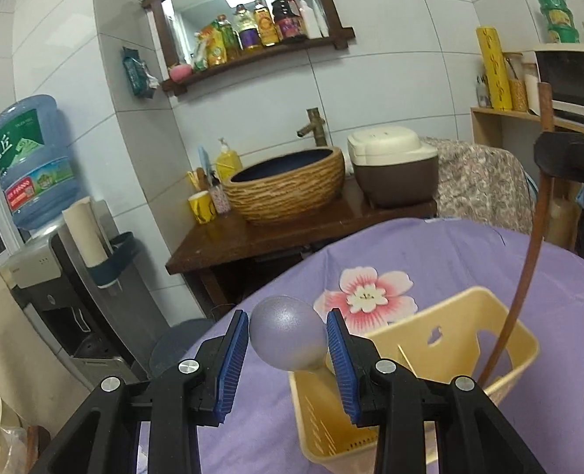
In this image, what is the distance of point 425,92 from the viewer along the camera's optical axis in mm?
917

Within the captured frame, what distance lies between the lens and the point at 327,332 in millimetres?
120

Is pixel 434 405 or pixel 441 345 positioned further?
pixel 441 345

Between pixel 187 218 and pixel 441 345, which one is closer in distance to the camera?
pixel 441 345

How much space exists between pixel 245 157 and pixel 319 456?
1.07 m

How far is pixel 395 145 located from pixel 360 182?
0.14m

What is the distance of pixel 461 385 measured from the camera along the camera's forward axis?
0.197ft

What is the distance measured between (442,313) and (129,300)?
0.86 metres

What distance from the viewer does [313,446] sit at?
0.10 metres

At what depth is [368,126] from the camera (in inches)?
39.41

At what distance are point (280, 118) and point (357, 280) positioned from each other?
30.95 inches

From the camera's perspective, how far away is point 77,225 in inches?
19.92

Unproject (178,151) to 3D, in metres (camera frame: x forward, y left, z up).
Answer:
(0.962, 0.447, 0.341)

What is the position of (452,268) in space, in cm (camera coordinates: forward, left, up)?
(38.2, -26.2, -4.9)

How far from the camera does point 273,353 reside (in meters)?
0.11

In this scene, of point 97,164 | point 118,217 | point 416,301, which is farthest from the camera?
point 118,217

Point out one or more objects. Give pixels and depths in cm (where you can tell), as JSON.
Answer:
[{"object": "rice cooker", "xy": [393, 164], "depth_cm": 58.0}, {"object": "cream utensil basket", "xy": [473, 308], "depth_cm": 15.3}, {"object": "woven basin", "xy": [287, 186], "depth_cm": 66.8}, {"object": "chopstick", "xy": [528, 256]}, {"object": "water dispenser", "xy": [37, 160]}, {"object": "grey plastic spoon", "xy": [287, 338], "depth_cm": 11.4}]

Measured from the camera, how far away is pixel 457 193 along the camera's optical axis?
63.8 cm
